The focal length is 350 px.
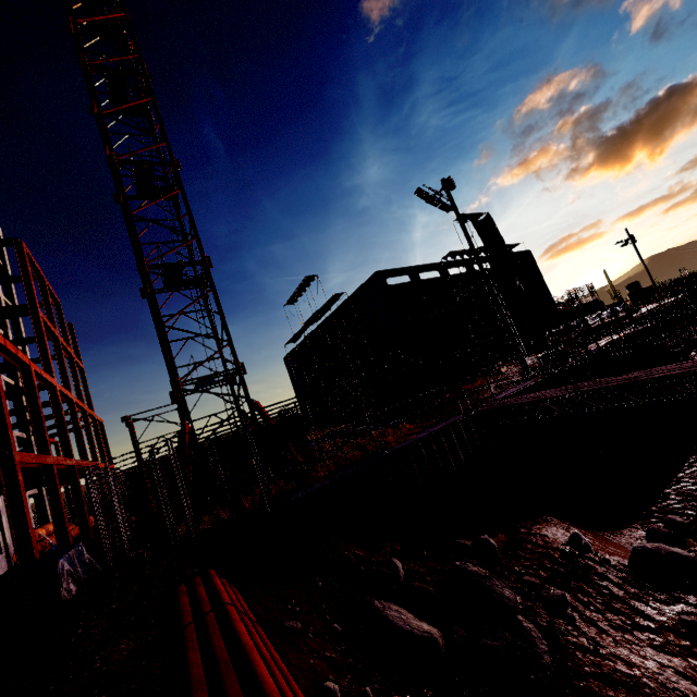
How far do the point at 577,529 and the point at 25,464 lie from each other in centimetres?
1929

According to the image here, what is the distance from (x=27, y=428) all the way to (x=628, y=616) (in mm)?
34314

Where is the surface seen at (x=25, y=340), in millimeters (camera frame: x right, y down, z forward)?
(-19023, -481, 20531)

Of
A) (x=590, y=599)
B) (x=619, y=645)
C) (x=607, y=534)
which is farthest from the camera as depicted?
(x=607, y=534)

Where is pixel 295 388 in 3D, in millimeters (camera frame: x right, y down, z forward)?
(-7952, 5985, 52469)

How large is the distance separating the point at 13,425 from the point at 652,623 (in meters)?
31.6

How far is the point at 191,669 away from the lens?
7.50 feet

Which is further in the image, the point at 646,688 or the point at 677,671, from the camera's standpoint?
the point at 677,671

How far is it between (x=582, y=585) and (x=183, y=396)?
1358 cm

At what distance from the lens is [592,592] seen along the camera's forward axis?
8594mm

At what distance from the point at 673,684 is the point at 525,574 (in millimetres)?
3042

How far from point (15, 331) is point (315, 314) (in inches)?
1026

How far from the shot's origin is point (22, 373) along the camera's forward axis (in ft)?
45.3

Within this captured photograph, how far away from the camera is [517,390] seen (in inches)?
590

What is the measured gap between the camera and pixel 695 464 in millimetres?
18594

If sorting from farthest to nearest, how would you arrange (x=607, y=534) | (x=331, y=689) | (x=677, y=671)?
(x=607, y=534) → (x=677, y=671) → (x=331, y=689)

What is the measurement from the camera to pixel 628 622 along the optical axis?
307 inches

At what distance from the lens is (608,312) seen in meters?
21.5

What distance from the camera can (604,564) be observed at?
9.64 m

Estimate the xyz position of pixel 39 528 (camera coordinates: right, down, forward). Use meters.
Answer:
(-16.89, 9.86, 19.06)

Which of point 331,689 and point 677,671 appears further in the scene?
point 677,671

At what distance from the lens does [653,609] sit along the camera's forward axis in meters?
8.23

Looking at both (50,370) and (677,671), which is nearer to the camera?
(677,671)
